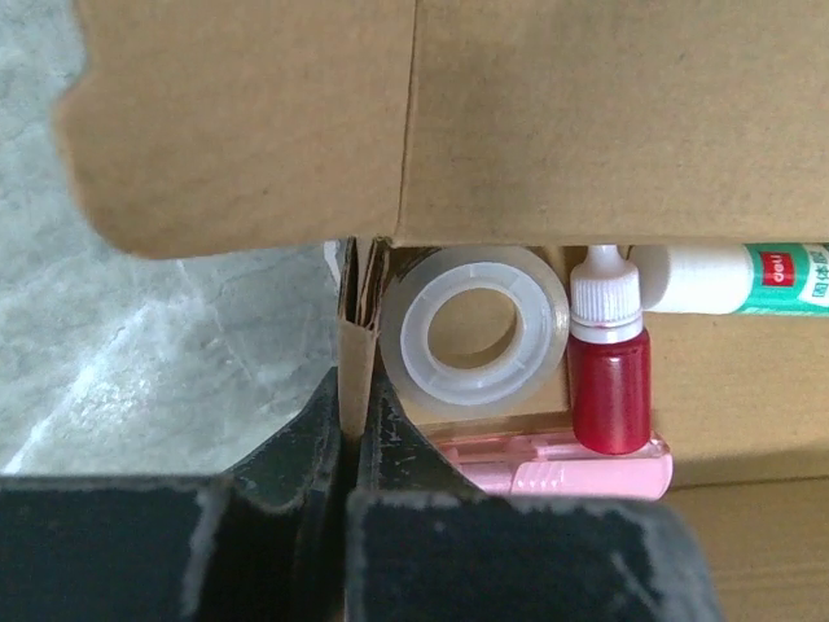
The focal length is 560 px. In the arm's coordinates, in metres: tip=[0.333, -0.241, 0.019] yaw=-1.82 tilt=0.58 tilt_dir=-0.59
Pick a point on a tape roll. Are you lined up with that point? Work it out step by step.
Tape roll: pixel (465, 394)
Spot straight below the gripper: (358, 369)
Offset right in the image ≈ 0.027 m
Offset up in the image ≈ -0.004 m
Image right, in the arm's axes = (cos(yaw), sin(yaw)) = (cos(-1.82), sin(-1.82)) = (-0.247, -0.969)
Image up, in the arm's axes = (-sin(yaw), cos(yaw)) = (0.969, -0.247)
Move = offset right × image right + offset up × image up = 0.027 × (-0.247, -0.969) + (-0.004) × (0.969, -0.247) = (-0.011, -0.025) m
Goal = tip + move = (0.333, -0.241) + (-0.011, -0.025) = (0.322, -0.266) m
Distance to move = √((-0.011)² + (-0.025)²) = 0.027 m
Lined up (within 0.02 m)? 0.027 ≥ 0.02, so no
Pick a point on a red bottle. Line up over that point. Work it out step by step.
Red bottle: pixel (610, 340)
Spot straight below the gripper: (358, 369)
Offset right in the image ≈ 0.062 m
Offset up in the image ≈ 0.014 m
Image right, in the arm's axes = (cos(yaw), sin(yaw)) = (cos(-1.82), sin(-1.82)) = (-0.247, -0.969)
Image up, in the arm's axes = (-sin(yaw), cos(yaw)) = (0.969, -0.247)
Move = offset right × image right + offset up × image up = 0.062 × (-0.247, -0.969) + 0.014 × (0.969, -0.247) = (-0.002, -0.064) m
Goal = tip + move = (0.333, -0.241) + (-0.002, -0.064) = (0.331, -0.305) m
Distance to move = √((-0.002)² + (-0.064)²) = 0.064 m
Already lined up (within 0.02 m)? 0.064 ≥ 0.02, so no
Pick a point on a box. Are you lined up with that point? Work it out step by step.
Box: pixel (400, 123)
Spot straight below the gripper: (358, 369)
Offset right in the image ≈ -0.004 m
Offset up in the image ≈ 0.066 m
Image right, in the arm's axes = (cos(yaw), sin(yaw)) = (cos(-1.82), sin(-1.82)) = (-0.247, -0.969)
Image up, in the arm's axes = (-sin(yaw), cos(yaw)) = (0.969, -0.247)
Move = offset right × image right + offset up × image up = -0.004 × (-0.247, -0.969) + 0.066 × (0.969, -0.247) = (0.065, -0.012) m
Goal = tip + move = (0.333, -0.241) + (0.065, -0.012) = (0.398, -0.253) m
Distance to move = √(0.065² + (-0.012)²) = 0.066 m
Lined up (within 0.02 m)? 0.066 ≥ 0.02, so no
